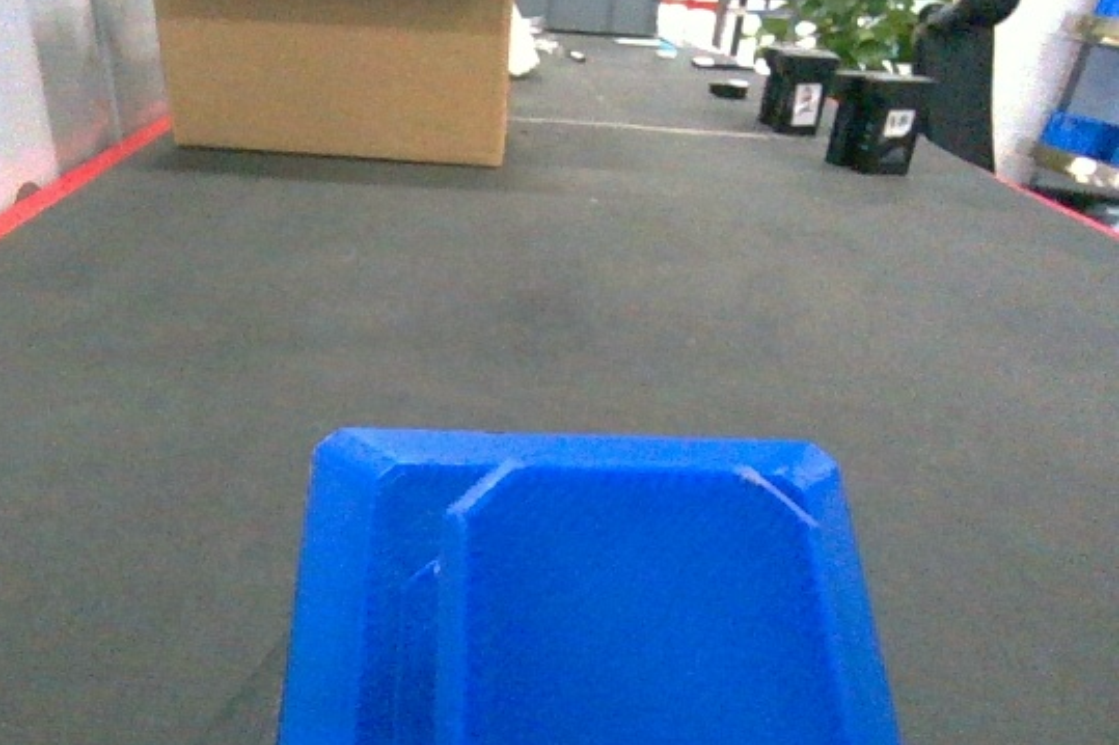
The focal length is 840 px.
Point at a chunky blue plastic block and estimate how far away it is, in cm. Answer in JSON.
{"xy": [621, 687], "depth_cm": 6.3}
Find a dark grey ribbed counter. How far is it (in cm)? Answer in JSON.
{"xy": [416, 270], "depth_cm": 80.6}
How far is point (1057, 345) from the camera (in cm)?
74.0
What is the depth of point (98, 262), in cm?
78.8
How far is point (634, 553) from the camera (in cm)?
6.6
